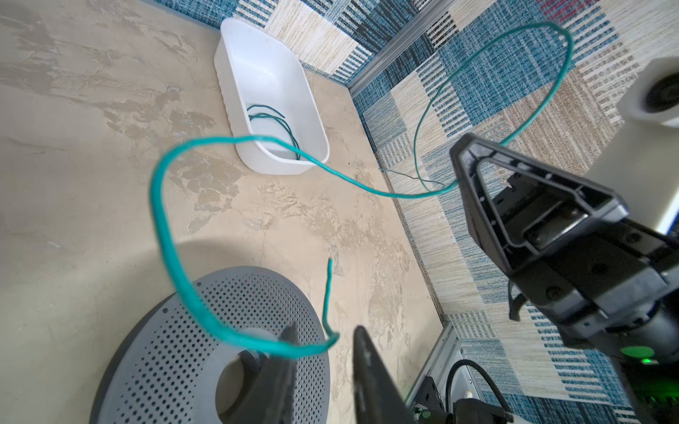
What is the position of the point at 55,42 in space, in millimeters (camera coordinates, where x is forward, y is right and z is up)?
(261, -299, 168)

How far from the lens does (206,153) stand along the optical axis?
1.110 ft

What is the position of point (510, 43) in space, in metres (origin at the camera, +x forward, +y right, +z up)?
(0.528, 0.412, 0.335)

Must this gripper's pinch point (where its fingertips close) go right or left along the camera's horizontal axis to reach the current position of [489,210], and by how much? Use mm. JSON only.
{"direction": "right", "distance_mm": 103}

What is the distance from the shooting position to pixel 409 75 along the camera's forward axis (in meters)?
0.685

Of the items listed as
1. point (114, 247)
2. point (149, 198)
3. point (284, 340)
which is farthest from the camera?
point (149, 198)

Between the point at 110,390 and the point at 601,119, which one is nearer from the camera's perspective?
the point at 110,390

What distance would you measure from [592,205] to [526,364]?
0.658 m

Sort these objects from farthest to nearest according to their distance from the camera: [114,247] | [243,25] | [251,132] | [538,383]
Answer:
[538,383]
[243,25]
[251,132]
[114,247]

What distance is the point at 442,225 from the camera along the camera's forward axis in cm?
66.1

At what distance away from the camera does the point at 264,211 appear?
0.371m

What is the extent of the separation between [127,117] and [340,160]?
1.296 ft

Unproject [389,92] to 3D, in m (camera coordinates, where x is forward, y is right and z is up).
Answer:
(0.730, 0.194, 0.323)

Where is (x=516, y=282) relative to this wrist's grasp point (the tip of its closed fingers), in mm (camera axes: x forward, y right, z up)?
(53, 119, 6)

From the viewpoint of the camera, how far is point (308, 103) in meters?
0.459

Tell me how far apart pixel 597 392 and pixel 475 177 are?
0.706m

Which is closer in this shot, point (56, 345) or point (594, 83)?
point (56, 345)

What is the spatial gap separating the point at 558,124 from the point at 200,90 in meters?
0.688

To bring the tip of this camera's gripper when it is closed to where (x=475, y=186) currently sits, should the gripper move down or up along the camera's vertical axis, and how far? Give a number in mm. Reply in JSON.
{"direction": "up", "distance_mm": 61}

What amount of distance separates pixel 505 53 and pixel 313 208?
0.548 m

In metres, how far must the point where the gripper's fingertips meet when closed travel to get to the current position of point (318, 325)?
0.207

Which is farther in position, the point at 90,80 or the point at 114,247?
the point at 90,80

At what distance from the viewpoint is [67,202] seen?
223mm

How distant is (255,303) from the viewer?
0.241 metres

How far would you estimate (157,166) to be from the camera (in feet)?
0.912

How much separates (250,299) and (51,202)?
197 millimetres

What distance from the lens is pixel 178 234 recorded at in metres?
0.277
